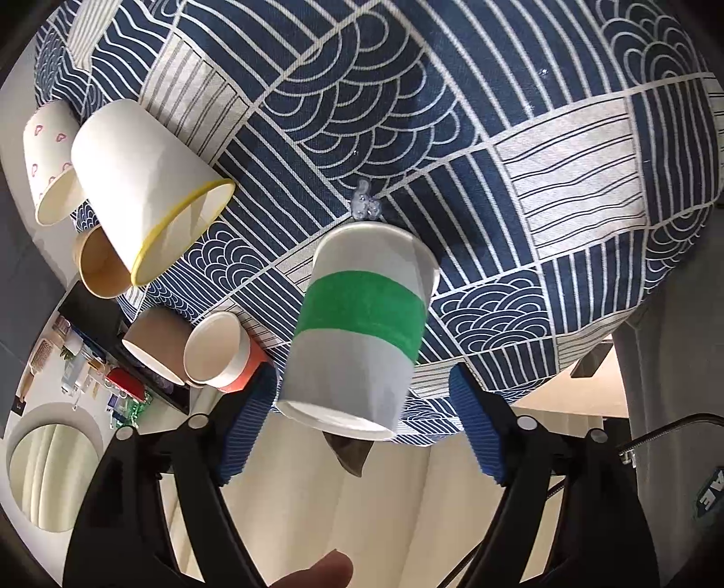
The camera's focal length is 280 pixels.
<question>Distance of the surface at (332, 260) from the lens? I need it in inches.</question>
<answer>Close to 5.2 in.</answer>
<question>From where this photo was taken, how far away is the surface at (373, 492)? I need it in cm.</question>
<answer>About 99.8 cm from the camera.</answer>
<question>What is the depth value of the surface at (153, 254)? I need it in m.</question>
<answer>It's roughly 0.116 m from the lens.</answer>
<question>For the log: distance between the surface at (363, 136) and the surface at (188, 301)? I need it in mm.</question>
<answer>roughly 250 mm</answer>
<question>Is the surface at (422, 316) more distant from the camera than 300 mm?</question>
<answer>No.</answer>
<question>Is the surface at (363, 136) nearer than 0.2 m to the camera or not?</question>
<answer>Yes.</answer>
